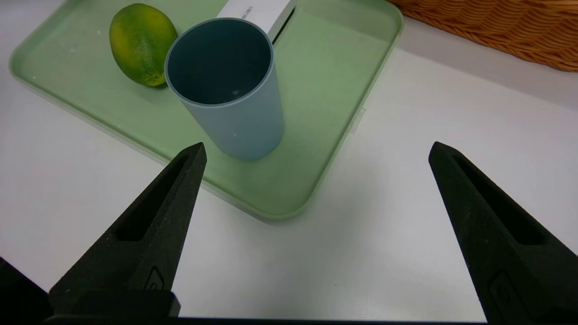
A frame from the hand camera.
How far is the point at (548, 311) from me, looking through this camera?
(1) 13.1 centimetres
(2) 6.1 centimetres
(2) 6.1 centimetres
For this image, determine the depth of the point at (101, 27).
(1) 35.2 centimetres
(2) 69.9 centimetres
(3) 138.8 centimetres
(1) 35.2 centimetres
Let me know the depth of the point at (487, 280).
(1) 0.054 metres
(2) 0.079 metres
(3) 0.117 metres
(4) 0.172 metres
(2) 0.079 metres
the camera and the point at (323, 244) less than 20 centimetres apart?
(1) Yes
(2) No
(2) No
